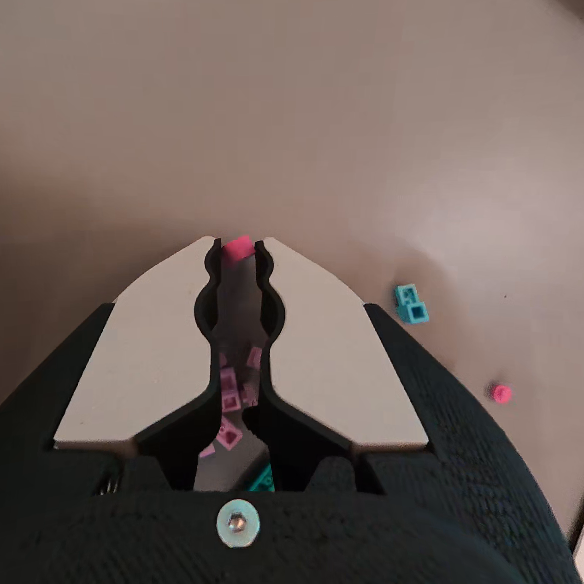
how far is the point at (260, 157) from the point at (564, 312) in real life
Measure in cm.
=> ~16 centimetres
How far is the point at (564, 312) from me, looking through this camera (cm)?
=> ~19 centimetres
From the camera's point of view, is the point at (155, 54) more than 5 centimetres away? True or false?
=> true
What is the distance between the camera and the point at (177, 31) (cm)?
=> ~14 centimetres
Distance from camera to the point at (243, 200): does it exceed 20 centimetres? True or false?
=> false
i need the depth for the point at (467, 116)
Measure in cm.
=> ~17 centimetres
